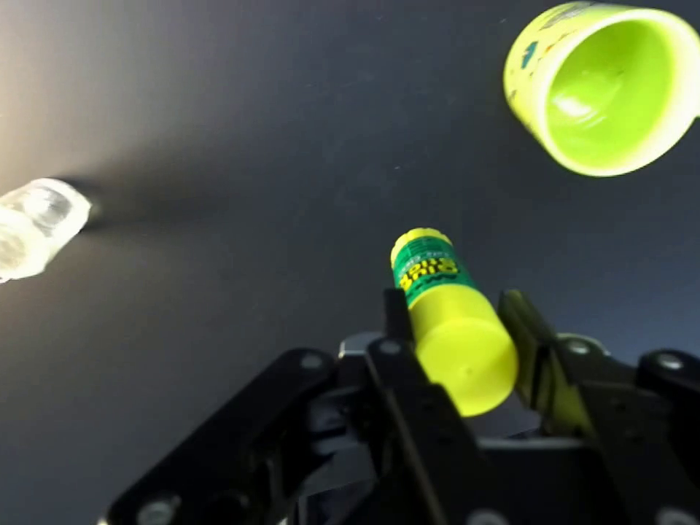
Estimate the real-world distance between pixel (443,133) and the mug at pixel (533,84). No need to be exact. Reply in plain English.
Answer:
I'd say 11 centimeters.
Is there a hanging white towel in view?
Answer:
No
